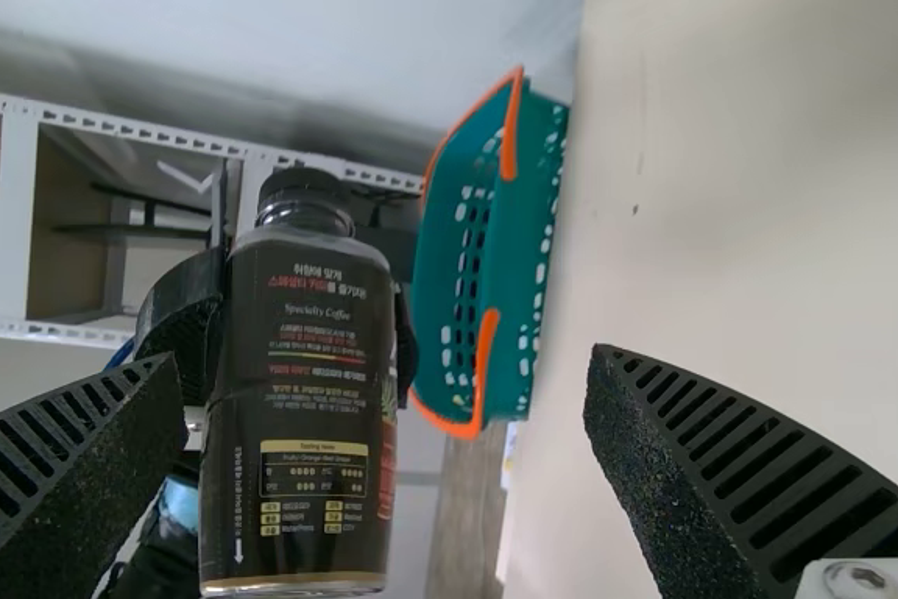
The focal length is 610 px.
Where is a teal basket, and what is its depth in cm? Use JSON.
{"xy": [482, 172], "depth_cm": 82.3}
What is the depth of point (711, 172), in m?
0.400
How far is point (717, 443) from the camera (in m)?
0.084
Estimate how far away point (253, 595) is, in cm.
17.5
